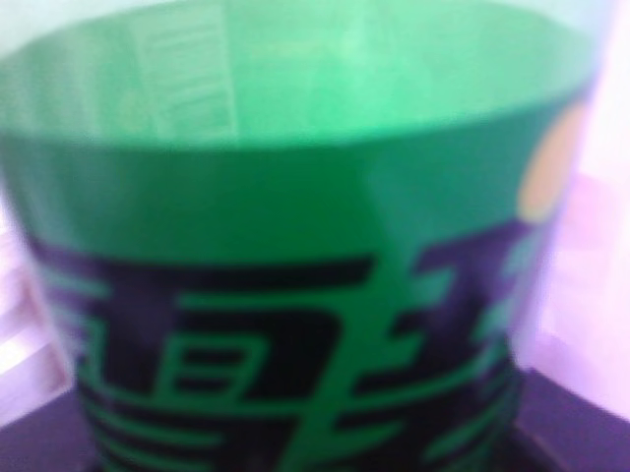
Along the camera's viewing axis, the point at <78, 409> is 3 inches out.
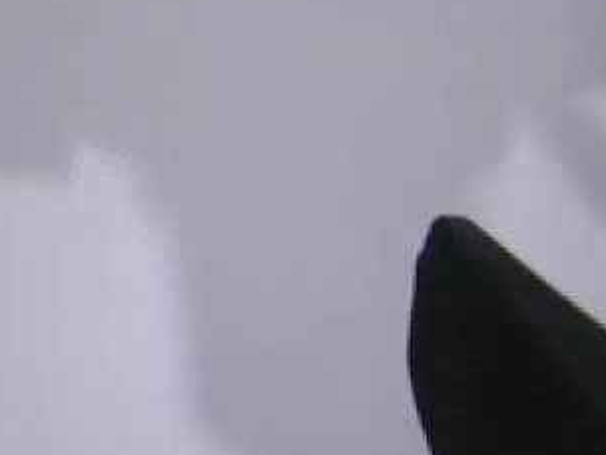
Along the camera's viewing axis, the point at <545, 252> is 6 inches out.
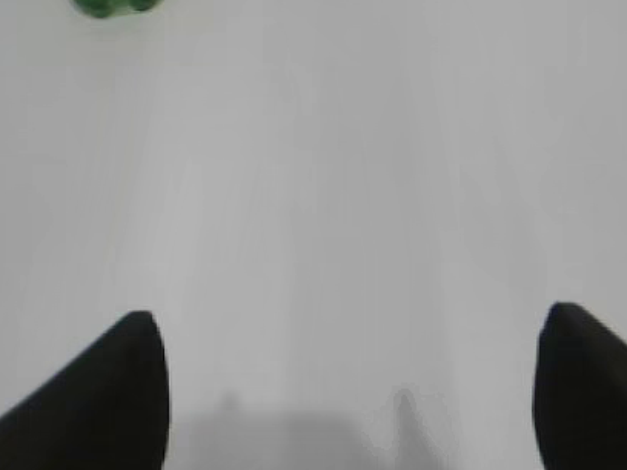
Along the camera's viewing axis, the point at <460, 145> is 14 inches out.
